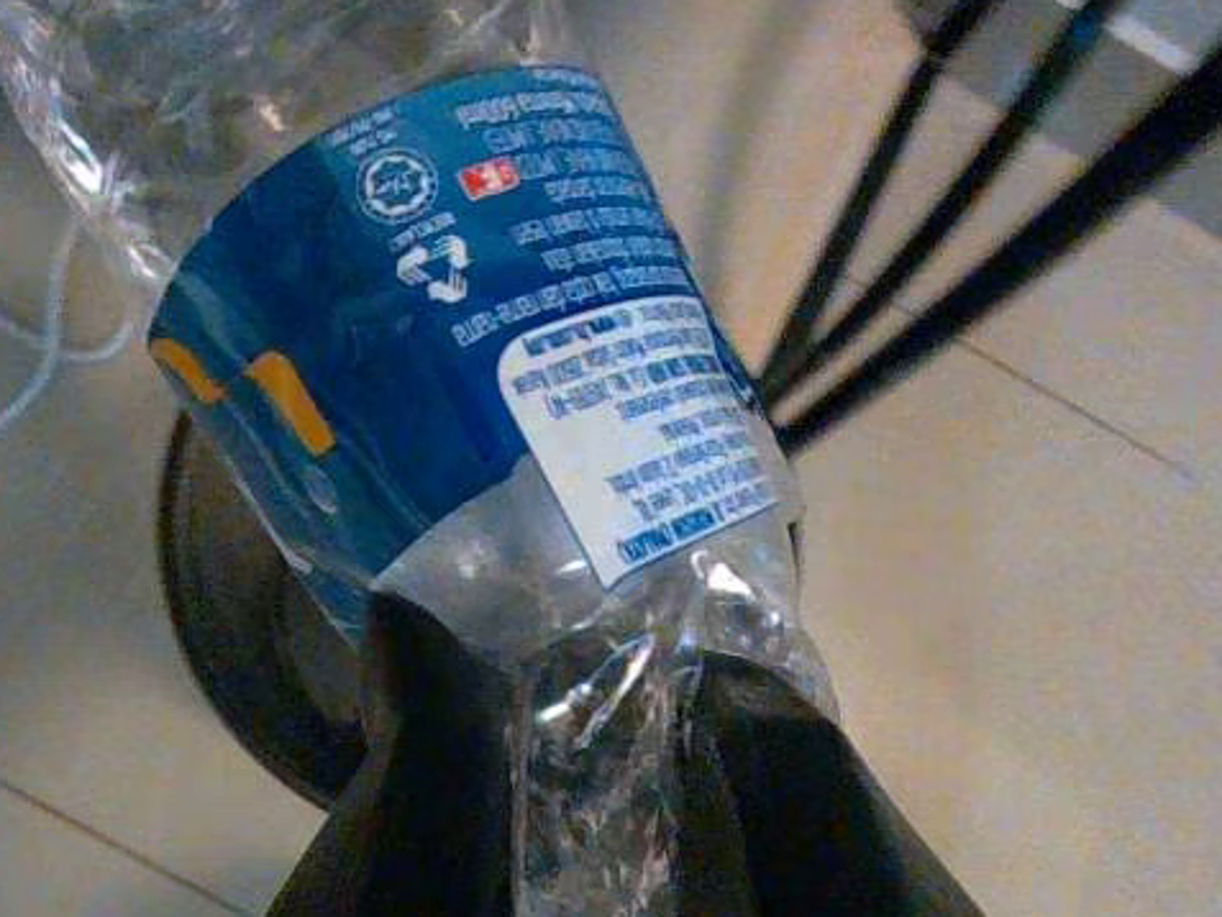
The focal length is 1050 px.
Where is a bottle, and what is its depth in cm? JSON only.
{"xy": [365, 188], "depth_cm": 10.3}
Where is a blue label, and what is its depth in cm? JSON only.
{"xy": [452, 290], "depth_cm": 10.1}
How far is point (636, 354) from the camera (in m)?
0.105
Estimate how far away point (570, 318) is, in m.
0.103
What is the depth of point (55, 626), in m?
0.639
